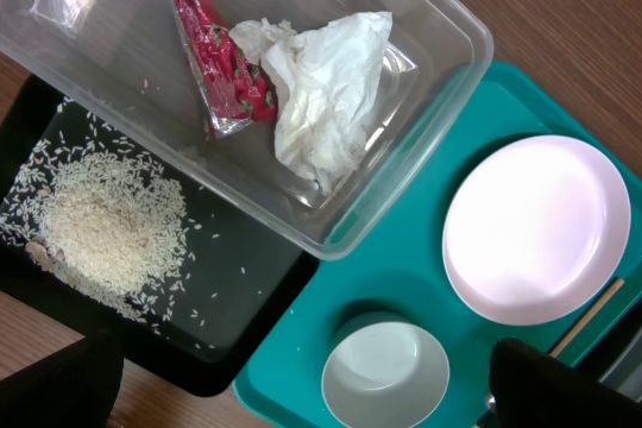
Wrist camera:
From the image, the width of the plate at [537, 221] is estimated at 18.9 centimeters.
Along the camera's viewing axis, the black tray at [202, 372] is 38.6 centimeters out.
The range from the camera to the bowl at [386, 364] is 40.5 centimeters.
